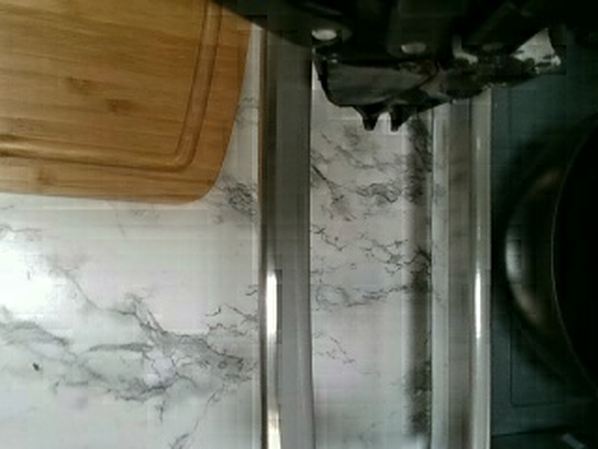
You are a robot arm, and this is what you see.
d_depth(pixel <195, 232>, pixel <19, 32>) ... 0.05 m.
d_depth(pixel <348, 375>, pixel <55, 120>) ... 0.08 m.
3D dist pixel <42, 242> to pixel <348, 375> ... 0.18 m.
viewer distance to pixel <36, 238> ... 0.28 m.
